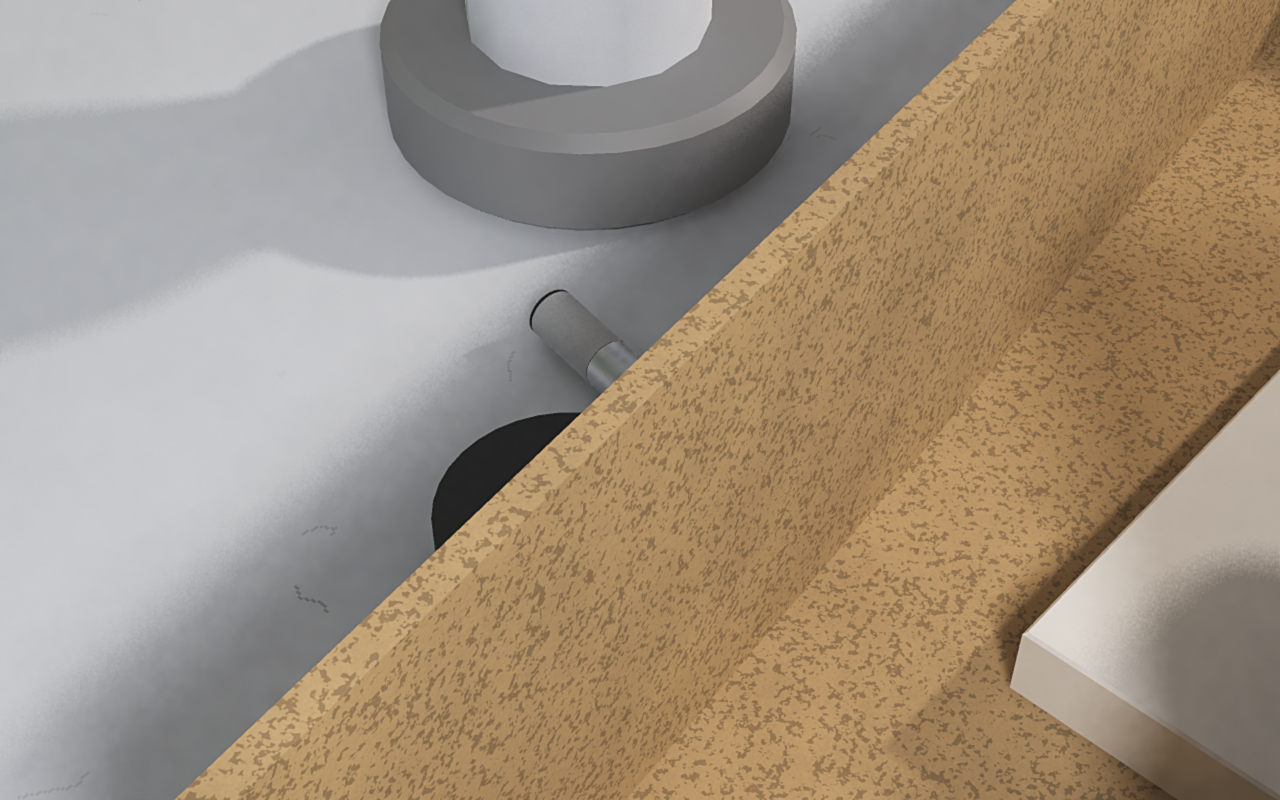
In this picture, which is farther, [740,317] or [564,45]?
[564,45]

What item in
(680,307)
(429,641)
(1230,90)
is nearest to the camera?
(429,641)

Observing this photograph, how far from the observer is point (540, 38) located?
0.520 metres

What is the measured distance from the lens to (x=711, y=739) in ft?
1.347

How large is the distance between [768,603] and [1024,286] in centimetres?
12.2

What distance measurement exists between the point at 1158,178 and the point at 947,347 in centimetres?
13.8

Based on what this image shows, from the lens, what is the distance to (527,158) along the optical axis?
0.518 m

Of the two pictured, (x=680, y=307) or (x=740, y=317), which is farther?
(x=680, y=307)

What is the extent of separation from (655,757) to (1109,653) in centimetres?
10.1

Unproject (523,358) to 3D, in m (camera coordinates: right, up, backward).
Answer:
(-0.032, 0.011, -0.501)

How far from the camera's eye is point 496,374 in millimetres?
496

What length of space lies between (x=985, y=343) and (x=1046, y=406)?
2.5 centimetres

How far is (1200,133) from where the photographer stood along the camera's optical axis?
0.567m

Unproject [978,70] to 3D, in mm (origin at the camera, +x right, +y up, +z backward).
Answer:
(71, 69, -389)

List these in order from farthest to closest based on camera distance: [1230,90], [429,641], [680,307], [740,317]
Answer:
[1230,90], [680,307], [740,317], [429,641]

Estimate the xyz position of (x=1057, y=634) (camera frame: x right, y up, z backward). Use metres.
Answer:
(0.091, -0.051, -0.405)

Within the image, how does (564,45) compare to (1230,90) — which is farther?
(1230,90)

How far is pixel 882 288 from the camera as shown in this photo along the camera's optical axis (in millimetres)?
395

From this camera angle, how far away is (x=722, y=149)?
0.530 meters

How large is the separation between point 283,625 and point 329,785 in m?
0.156

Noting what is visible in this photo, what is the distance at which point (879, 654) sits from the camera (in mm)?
427

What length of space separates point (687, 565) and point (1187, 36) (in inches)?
9.50

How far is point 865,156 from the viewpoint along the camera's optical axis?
1.210 feet
